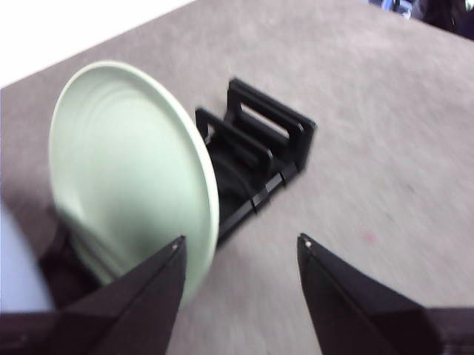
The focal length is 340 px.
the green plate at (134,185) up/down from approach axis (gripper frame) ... down: 1.2 inches
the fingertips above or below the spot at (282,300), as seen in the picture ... above
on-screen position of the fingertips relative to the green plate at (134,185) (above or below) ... below
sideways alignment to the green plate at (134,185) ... left: 3.5 inches
